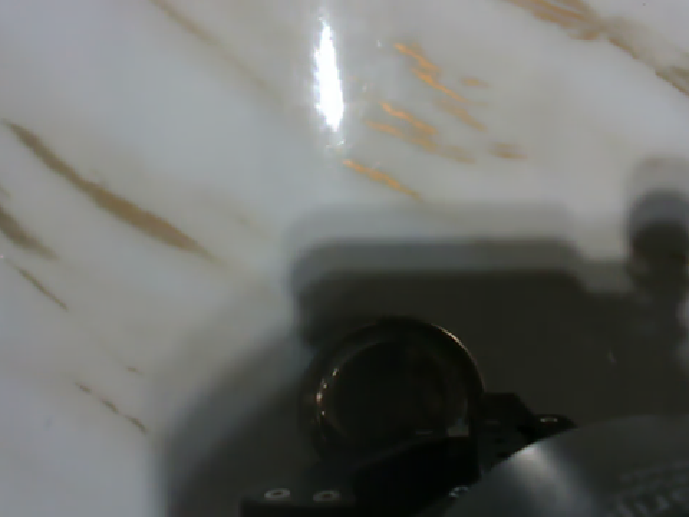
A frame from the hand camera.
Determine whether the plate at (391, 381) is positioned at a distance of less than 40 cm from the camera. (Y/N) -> Y
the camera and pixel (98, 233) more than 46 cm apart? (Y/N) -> N
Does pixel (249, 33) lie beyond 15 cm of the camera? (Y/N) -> Y
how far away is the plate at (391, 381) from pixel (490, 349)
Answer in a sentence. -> In the real scene, pixel (490, 349) and the plate at (391, 381) are separated by 3.5 cm, point to point.
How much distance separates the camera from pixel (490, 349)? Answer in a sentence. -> The estimated depth of pixel (490, 349) from the camera is 21.8 cm.
